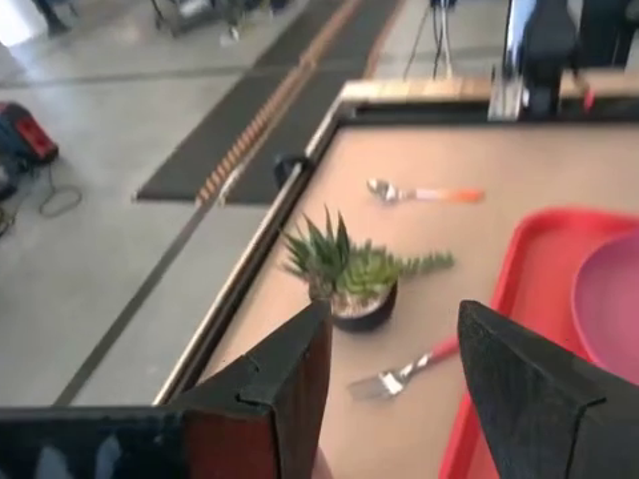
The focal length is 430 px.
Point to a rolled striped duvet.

Rolled striped duvet not visible.

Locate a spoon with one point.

(420, 193)

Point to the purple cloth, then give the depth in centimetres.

No purple cloth in view.

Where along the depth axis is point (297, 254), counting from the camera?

50 cm.

